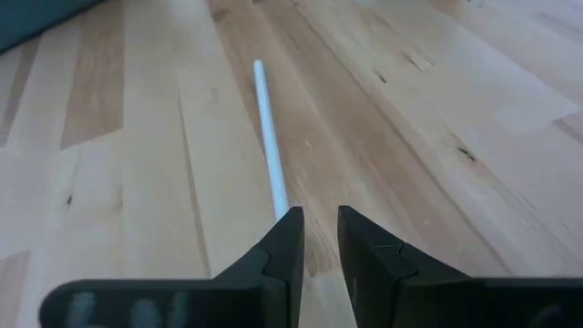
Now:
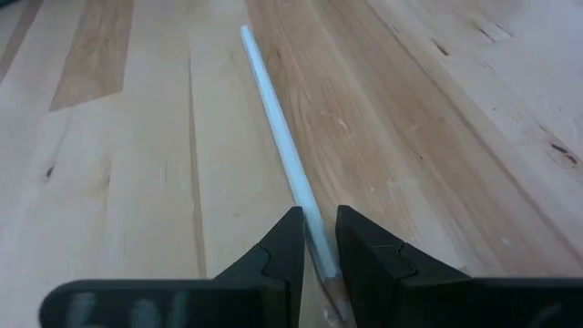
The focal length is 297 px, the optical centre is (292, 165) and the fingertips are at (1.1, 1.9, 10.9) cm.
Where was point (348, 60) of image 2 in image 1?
[309, 91]
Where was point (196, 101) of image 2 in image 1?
[188, 133]
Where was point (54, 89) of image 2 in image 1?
[61, 129]
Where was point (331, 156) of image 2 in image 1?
[299, 169]
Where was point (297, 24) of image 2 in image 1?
[267, 62]
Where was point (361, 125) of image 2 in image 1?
[321, 143]
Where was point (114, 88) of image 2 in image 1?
[115, 126]
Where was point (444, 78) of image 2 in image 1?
[382, 101]
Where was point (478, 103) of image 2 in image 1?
[409, 120]
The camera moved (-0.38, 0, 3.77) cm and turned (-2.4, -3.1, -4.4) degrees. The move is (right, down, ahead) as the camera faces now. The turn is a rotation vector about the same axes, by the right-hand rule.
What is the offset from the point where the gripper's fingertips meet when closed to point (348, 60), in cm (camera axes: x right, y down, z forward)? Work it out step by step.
Same point in image 1: (309, 91)
Lens distortion: small
With the camera's turn undone = (309, 91) rotated by (2.4, 3.1, 4.4) degrees = (332, 79)
Disparity in y = 79 − 60 = 19 px
Pixels from centre = 79 − 165 = -86 px
Depth = (focal length × move down − pixels from centre × move ahead) / disparity = (297 × 0 − (-86) × 3.77) / 19 = (0 − (-324.22)) / 19 = 324.22 / 19 = 17.1 cm
Right of the camera = (x − centre x) × depth / focal length = (348 − 292) × 17.1 / 297 = 3.2 cm
Down from the camera = (y − centre y) × depth / focal length = (60 − 165) × 17.1 / 297 = -6.0 cm
From the fingertips = (right, down, depth) − fingertips = (3.2, -6.0, 17.1) − (1.1, 1.9, 10.9) = (2.1, -7.9, 6.2) cm
Is that point where the fingertips would close? no
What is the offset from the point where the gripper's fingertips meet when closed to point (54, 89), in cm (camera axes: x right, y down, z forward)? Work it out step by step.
Same point in image 1: (61, 129)
Lens distortion: small
With the camera's turn undone = (61, 129) rotated by (2.4, 3.1, 4.4) degrees = (88, 101)
Disparity in x = 88 − 54 = 34 px
Pixels from centre = 88 − 292 = -204 px
Depth = (focal length × move right − pixels from centre × move ahead) / disparity = (297 × (-0.38) − (-204) × 3.77) / 34 = (-112.86 − (-769.08)) / 34 = 656.22 / 34 = 19.3 cm
Right of the camera ≈ -15.7 cm
Down from the camera ≈ -5.0 cm
From the fingertips = (right, down, depth) − fingertips = (-15.7, -5.0, 19.3) − (1.1, 1.9, 10.9) = (-16.8, -6.9, 8.4) cm
Is that point where the fingertips would close? no
